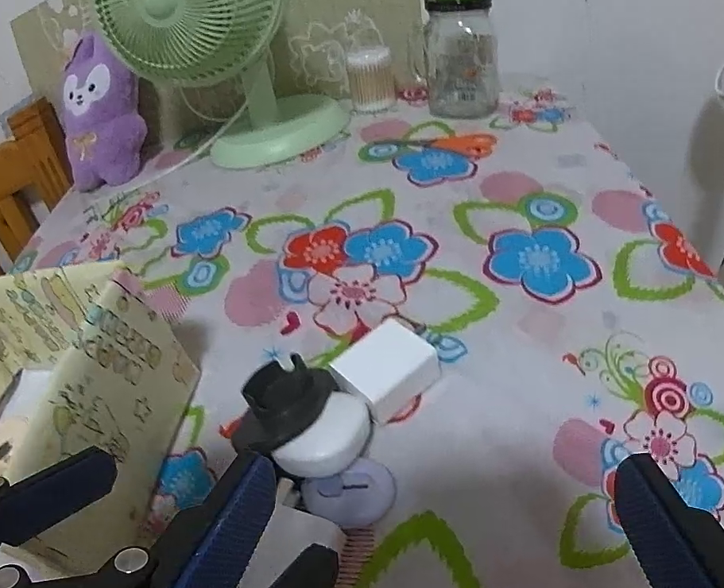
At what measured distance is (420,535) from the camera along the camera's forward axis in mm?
203

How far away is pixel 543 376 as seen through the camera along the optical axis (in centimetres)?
25.4

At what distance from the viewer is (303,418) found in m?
0.229

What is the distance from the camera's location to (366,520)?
20.9 centimetres

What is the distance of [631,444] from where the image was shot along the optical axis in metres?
0.209

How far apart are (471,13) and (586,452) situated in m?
0.436

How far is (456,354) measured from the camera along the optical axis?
0.276 m

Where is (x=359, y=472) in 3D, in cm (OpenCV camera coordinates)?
(-0.3, 8.5, 22.4)

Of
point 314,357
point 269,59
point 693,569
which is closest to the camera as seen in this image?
point 693,569

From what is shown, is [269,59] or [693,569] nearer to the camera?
[693,569]

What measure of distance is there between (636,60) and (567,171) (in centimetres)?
36.2

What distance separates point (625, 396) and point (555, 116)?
381 mm

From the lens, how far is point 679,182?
2.336ft

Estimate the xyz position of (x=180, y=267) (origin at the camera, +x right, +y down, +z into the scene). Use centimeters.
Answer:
(-15.8, -2.4, 40.4)

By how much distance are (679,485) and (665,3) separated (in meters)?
0.673

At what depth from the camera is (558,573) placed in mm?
174

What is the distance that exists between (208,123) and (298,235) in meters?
0.374

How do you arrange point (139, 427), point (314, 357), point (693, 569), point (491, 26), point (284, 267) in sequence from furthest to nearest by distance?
point (491, 26) > point (284, 267) > point (314, 357) > point (139, 427) > point (693, 569)

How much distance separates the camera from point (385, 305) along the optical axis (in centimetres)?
31.6

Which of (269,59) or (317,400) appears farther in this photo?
(269,59)

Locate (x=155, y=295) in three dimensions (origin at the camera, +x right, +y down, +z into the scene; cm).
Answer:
(-17.2, -0.1, 38.1)

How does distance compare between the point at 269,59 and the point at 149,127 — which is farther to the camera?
the point at 149,127

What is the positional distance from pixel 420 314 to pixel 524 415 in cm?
9.7
